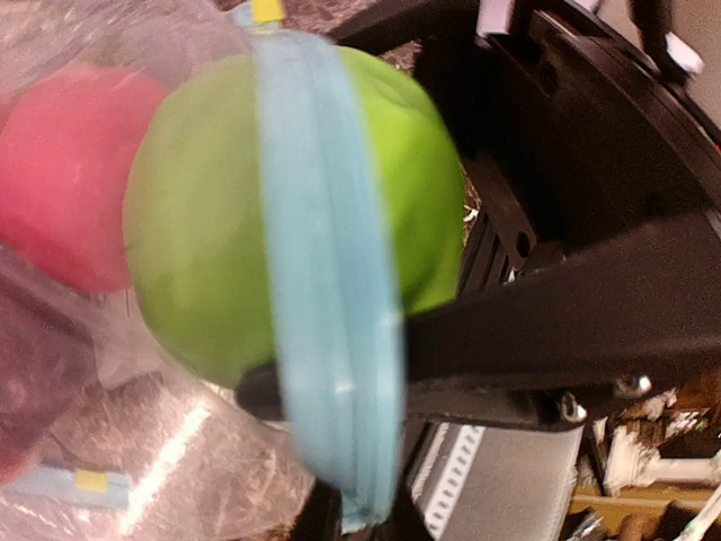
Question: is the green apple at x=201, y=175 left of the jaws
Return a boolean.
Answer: True

